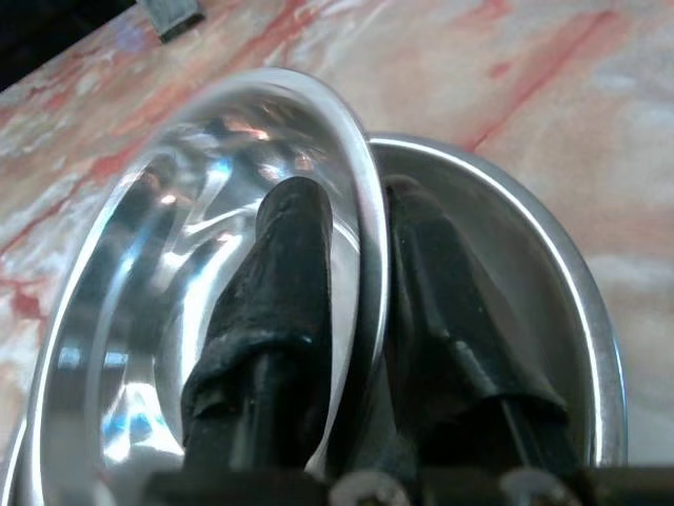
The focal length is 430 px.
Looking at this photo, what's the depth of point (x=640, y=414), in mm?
About 95 millimetres

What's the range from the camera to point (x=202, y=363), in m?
About 0.063 metres

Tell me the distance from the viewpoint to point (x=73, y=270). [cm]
About 16.7 centimetres

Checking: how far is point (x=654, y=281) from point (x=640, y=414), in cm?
About 4.5 centimetres

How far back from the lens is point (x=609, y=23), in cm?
About 20.9 centimetres

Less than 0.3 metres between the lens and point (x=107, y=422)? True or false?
True

